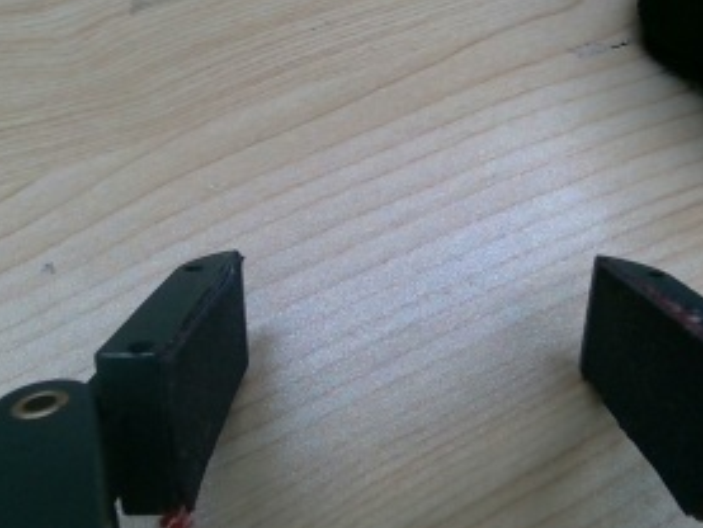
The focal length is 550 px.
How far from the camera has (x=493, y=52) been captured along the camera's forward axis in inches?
5.92

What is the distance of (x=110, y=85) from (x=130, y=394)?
10.8 cm

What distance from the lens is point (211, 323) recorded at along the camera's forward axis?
0.256ft

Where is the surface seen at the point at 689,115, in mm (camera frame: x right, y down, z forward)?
(87, -38, 139)

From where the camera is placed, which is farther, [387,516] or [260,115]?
[260,115]

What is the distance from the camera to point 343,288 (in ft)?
0.38

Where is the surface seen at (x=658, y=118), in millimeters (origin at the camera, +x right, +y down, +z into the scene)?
(79, -37, 139)

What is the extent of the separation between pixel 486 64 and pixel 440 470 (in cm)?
10.5

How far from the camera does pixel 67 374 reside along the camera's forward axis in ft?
0.35

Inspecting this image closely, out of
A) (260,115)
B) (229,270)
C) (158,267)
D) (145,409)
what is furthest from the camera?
(260,115)

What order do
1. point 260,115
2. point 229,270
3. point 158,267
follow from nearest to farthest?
point 229,270 < point 158,267 < point 260,115

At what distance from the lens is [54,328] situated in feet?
0.37

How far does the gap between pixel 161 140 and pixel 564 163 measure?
3.87 inches

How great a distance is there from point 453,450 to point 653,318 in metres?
0.04

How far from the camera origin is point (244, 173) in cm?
13.1

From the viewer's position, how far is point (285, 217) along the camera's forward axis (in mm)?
125

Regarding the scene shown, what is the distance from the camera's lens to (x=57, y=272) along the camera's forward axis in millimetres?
118

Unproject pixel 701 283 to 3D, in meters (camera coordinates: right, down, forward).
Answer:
(0.075, 0.004, 0.116)

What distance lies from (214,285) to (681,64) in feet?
0.46

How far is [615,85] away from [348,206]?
81 millimetres

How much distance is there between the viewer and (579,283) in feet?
0.38

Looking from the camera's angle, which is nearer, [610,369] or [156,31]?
[610,369]

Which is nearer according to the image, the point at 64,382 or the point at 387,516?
the point at 64,382
